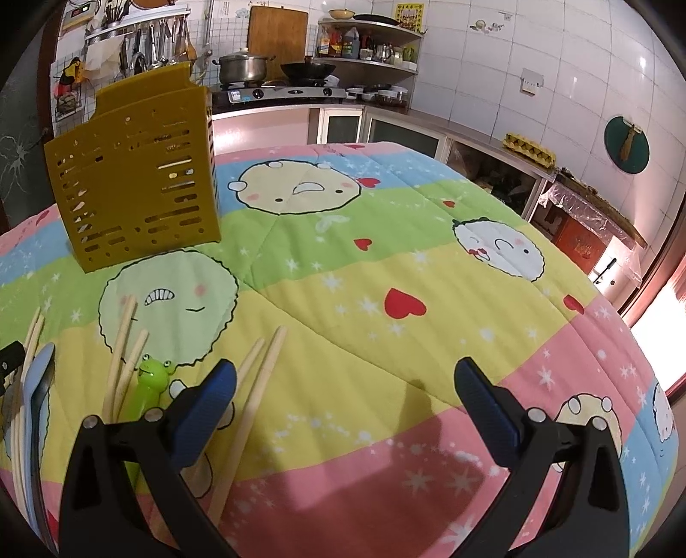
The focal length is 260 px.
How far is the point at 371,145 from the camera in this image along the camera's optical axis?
0.43m

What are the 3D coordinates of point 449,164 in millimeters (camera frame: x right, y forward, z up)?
(541, 1185, 600)

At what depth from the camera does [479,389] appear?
0.08m

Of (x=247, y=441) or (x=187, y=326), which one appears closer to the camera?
(x=247, y=441)

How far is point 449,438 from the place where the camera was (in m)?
0.11

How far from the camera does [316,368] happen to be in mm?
133

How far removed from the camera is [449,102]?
4.683 ft

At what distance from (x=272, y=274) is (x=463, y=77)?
1.94 meters

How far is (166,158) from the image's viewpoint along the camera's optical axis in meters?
0.15

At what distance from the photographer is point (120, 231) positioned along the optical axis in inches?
6.25

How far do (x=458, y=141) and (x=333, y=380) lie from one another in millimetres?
1299

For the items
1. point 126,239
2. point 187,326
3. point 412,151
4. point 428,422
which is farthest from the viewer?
point 412,151

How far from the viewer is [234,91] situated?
0.86 m

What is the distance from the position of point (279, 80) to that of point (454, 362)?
65.52 inches

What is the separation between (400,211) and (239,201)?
0.17 meters

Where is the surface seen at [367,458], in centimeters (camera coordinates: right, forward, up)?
(1.1, 10.0, -8.0)

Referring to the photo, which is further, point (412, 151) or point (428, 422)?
point (412, 151)
